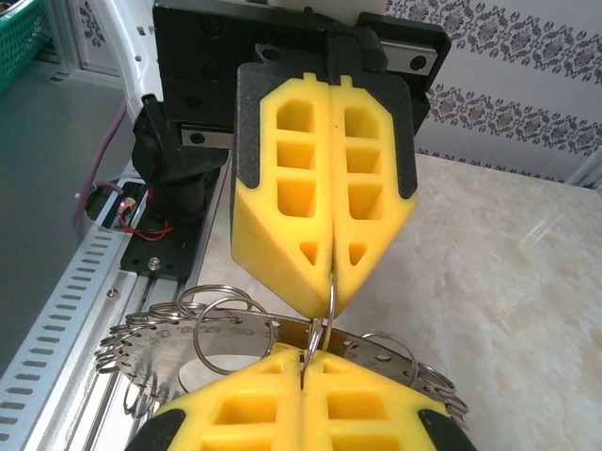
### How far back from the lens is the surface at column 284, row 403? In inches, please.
about 2.6 inches

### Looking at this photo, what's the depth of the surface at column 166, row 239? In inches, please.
about 16.2 inches

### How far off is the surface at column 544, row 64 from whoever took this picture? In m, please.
about 0.625 meters

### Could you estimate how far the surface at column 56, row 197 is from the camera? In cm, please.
about 42.8 centimeters

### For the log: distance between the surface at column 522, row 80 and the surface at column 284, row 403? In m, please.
about 0.760 meters

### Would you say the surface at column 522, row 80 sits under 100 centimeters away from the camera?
yes

